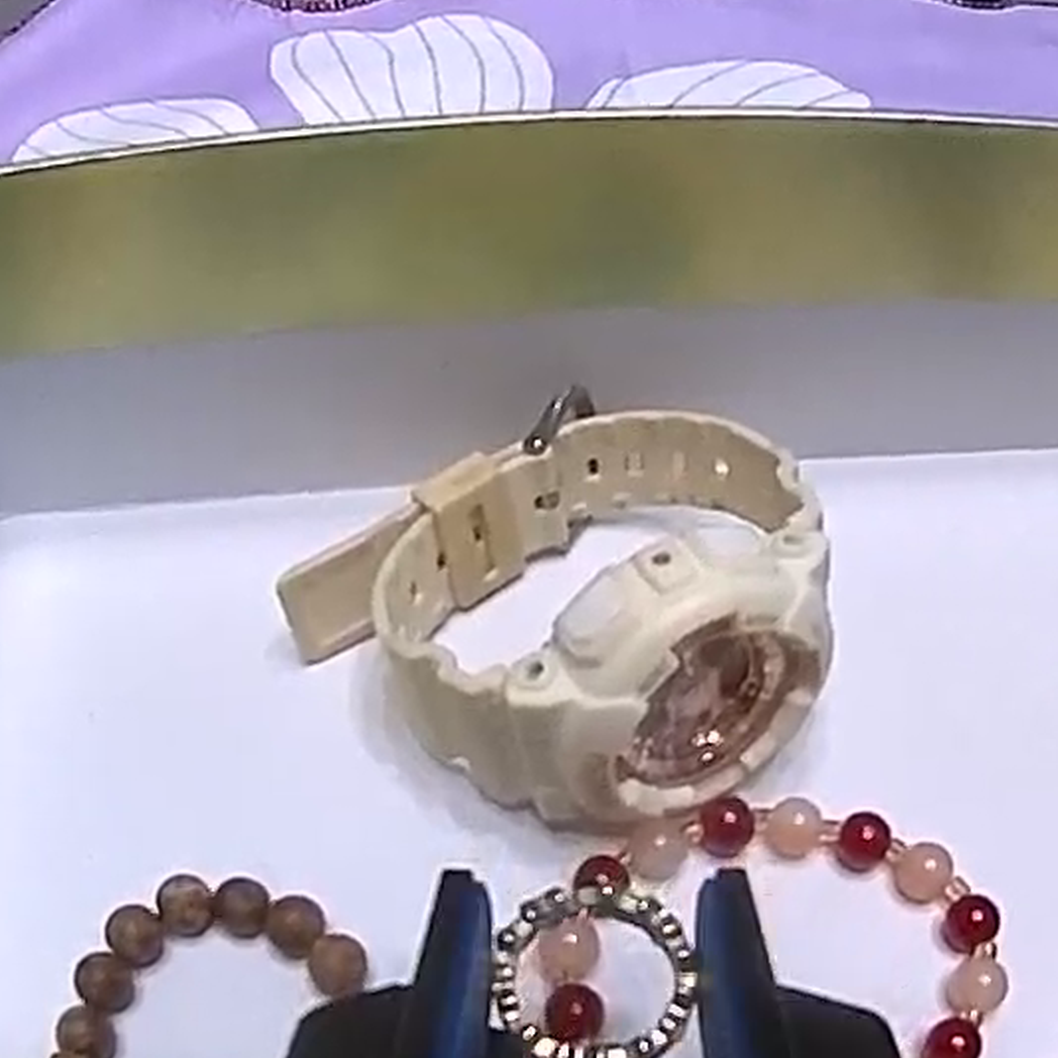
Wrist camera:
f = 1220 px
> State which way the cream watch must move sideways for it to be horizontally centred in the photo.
left
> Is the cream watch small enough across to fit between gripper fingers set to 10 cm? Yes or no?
yes
